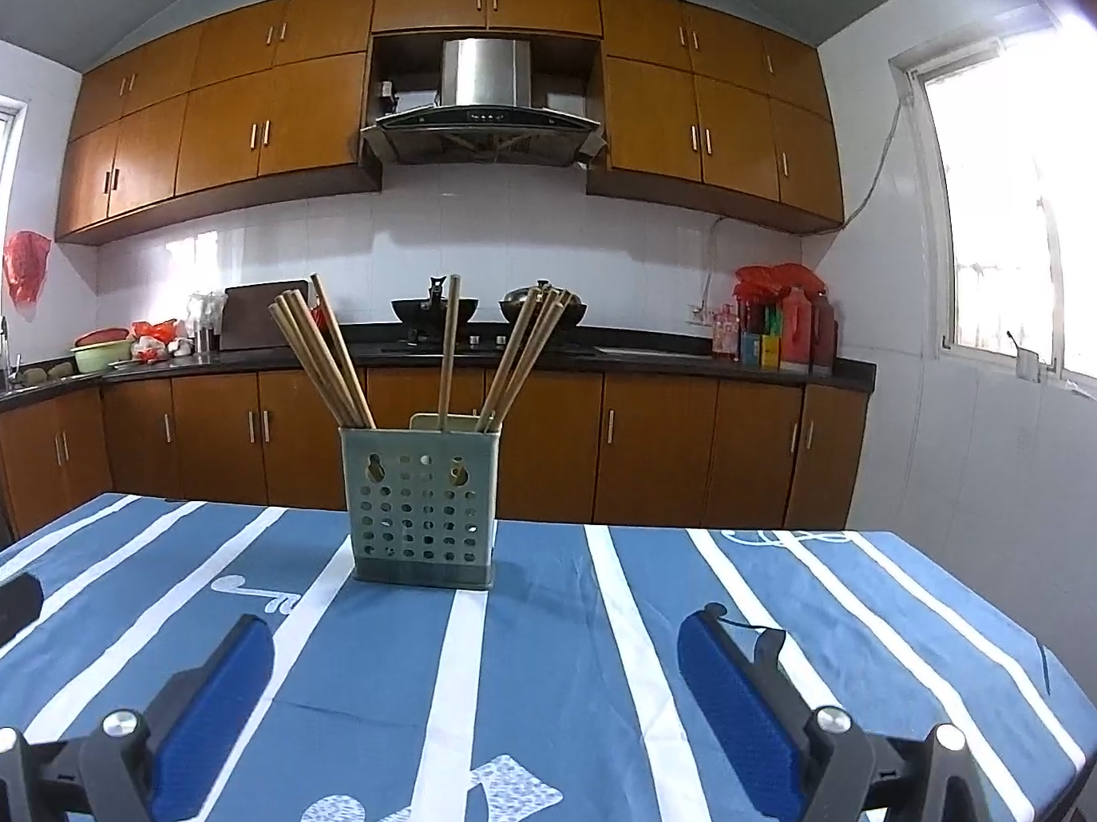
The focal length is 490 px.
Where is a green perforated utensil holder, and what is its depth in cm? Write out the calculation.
Location: (419, 484)
Opposite edges: (413, 584), (420, 413)
Size in pixels = sqrt((420 - 413)**2 + (584 - 413)**2) = 171 px
Real size ~ 15.4 cm
Distance from the camera = focal length * real size / size in pixels = 490 * 15.4 / 171 = 44.1 cm
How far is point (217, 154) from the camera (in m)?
1.408
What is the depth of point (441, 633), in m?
0.363
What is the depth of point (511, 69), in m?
1.373
